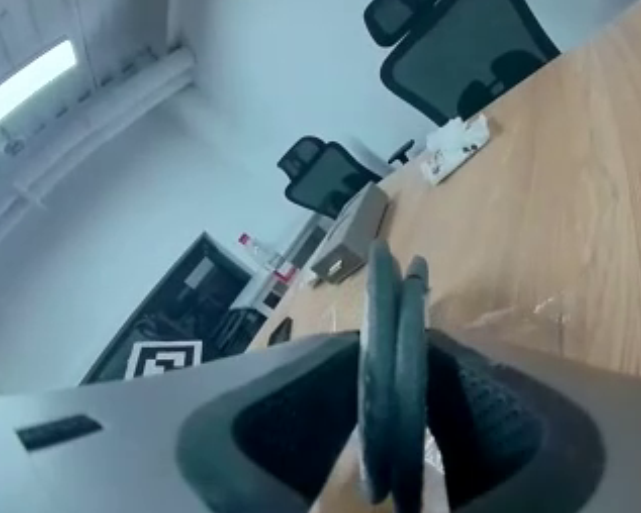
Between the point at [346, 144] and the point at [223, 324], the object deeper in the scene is the point at [223, 324].
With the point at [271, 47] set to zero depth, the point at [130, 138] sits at 0.98 m.
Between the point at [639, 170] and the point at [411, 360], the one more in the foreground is the point at [411, 360].
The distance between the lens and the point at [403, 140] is 1.73 m.
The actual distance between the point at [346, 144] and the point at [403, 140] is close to 0.46 m.
